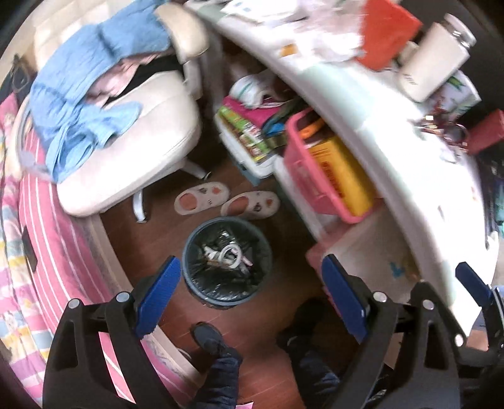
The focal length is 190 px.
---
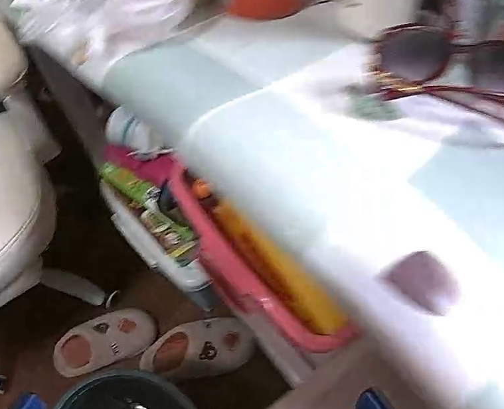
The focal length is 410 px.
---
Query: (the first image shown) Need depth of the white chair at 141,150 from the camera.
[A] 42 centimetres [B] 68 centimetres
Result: A
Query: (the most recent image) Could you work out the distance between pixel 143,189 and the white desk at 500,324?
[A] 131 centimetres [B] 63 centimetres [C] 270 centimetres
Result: B
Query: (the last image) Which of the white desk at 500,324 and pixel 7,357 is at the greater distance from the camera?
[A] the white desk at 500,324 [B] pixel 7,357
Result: B
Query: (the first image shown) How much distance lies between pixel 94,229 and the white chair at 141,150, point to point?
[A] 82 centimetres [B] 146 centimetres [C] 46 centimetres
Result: C
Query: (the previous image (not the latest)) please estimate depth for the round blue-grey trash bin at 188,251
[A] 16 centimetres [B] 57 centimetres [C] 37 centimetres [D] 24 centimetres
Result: B
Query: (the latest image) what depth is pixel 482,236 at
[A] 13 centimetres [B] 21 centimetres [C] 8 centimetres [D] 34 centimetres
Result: B
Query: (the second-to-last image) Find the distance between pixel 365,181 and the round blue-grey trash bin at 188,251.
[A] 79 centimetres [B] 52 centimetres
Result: B
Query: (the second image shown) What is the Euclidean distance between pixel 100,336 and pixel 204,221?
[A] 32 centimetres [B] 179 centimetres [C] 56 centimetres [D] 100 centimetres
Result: C
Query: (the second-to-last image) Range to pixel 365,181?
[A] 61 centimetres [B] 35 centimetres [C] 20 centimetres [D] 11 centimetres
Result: B
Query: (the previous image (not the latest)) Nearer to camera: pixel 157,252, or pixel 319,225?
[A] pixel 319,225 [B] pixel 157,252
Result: A
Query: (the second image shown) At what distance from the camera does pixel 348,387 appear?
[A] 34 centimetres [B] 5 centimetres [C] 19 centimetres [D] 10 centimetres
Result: A
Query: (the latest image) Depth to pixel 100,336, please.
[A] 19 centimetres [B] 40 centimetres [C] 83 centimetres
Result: C
